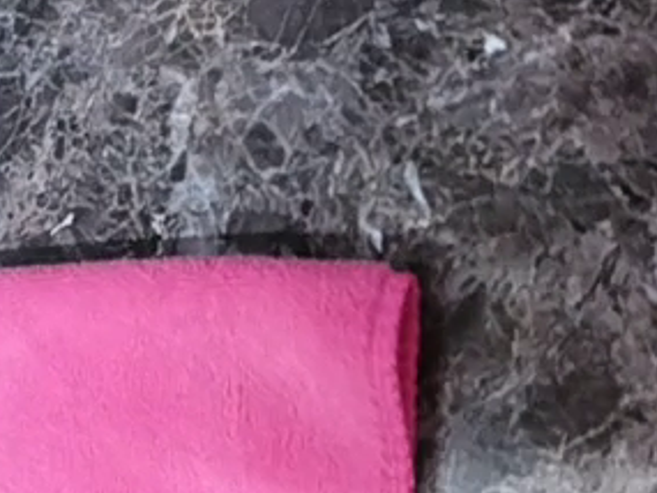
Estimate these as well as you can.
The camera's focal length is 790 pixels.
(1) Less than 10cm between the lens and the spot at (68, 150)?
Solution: no
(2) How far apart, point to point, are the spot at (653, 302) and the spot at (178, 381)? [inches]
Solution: approximately 4.0in
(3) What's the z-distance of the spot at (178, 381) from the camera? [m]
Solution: approximately 0.173m
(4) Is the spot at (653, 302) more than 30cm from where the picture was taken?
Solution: no
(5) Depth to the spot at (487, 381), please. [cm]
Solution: approximately 15.0cm
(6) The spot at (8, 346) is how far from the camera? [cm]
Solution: approximately 19.2cm
